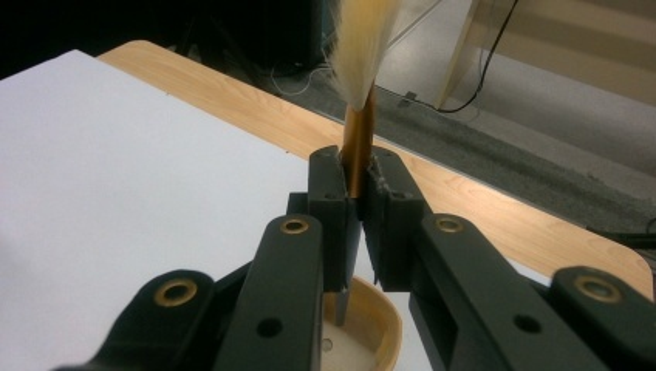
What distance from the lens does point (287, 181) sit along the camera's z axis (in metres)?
0.372

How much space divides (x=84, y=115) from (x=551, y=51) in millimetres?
1417

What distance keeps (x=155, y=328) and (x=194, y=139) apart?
386mm

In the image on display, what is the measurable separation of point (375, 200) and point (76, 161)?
0.411 meters

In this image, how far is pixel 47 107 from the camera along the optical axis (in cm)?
42.9

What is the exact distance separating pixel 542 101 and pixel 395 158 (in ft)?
6.466

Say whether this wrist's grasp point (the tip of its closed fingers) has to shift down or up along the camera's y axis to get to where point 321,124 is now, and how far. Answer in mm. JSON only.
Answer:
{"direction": "up", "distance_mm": 91}

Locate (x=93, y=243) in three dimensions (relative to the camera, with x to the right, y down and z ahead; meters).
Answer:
(-0.219, 0.055, 0.313)

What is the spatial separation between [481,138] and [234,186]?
1.401 m

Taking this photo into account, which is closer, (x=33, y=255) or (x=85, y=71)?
(x=33, y=255)

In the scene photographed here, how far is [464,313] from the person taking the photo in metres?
0.056

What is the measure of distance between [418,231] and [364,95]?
39 millimetres

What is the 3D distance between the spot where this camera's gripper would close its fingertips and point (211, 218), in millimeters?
258

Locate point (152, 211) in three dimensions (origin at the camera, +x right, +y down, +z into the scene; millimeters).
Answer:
(-177, 26, 339)

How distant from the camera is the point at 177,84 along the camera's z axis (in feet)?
1.670

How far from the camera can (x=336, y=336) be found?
0.880 feet

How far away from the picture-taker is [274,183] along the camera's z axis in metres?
0.369

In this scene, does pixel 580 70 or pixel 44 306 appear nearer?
pixel 44 306

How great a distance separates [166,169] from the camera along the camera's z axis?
14.74 inches

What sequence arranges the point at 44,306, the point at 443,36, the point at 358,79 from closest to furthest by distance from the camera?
the point at 358,79 → the point at 44,306 → the point at 443,36

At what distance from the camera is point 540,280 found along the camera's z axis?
313mm

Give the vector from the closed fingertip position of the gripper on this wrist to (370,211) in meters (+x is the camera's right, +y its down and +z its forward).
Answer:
(0.003, 0.001, -0.016)

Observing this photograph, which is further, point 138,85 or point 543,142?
point 543,142

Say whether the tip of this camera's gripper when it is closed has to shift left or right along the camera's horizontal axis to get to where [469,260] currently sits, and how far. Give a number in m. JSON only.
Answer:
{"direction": "right", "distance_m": 0.018}

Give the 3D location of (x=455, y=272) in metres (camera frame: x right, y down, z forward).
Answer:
(0.023, 0.016, 0.061)

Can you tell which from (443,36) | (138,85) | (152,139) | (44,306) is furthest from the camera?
(443,36)

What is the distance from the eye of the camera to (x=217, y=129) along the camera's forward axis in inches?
16.52
